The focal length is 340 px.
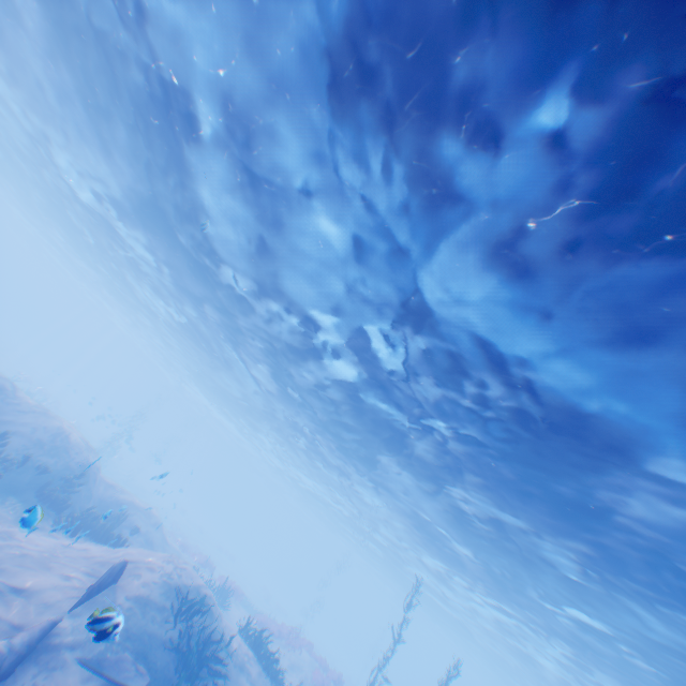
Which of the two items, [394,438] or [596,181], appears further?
[394,438]

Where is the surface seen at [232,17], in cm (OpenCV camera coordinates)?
(-246, -722, 761)

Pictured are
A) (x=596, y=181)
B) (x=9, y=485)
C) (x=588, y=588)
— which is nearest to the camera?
(x=596, y=181)

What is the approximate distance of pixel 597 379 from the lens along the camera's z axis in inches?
303

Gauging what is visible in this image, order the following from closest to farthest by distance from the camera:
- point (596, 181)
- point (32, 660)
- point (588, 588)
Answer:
point (596, 181), point (32, 660), point (588, 588)

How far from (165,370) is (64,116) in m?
51.4

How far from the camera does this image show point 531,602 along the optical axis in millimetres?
19828

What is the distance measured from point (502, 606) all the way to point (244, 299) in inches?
1061

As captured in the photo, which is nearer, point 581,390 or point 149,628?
point 581,390

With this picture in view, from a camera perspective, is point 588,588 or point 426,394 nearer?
point 426,394

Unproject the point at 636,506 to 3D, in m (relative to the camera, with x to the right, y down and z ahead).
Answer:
(8.11, 4.52, 9.49)

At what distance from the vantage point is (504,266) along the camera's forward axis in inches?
289

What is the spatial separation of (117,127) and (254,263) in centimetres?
797

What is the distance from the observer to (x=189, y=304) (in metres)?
24.7

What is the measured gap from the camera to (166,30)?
9.07 metres

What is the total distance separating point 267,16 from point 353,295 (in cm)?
701

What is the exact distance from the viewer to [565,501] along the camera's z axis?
11.4 metres

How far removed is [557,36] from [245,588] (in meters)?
50.7

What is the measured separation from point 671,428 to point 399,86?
29.3 ft

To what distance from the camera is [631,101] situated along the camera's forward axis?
15.2ft

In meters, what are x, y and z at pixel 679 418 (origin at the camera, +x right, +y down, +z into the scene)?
(6.94, 1.56, 7.08)

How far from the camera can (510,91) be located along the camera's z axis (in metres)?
5.37

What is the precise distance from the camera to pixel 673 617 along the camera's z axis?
1180 centimetres
